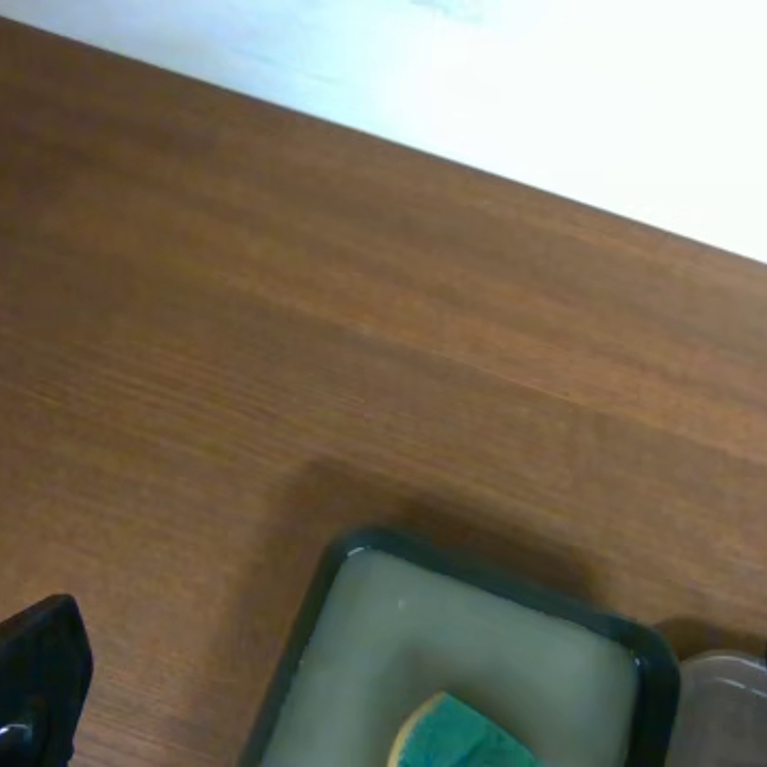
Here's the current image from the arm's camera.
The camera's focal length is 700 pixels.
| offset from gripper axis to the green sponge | Right 7 mm, down 222 mm |
